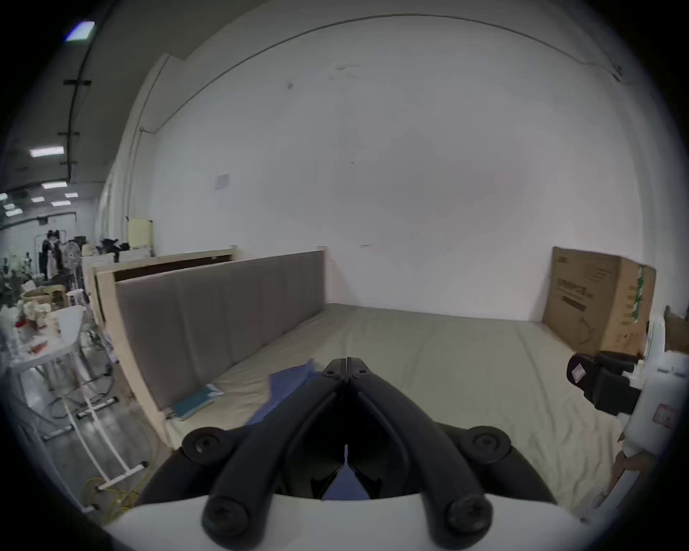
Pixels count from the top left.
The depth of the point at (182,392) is 395 millimeters.
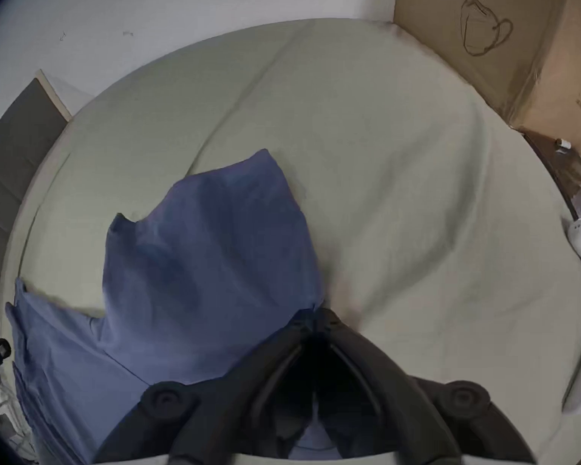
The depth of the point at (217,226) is 140 millimeters.
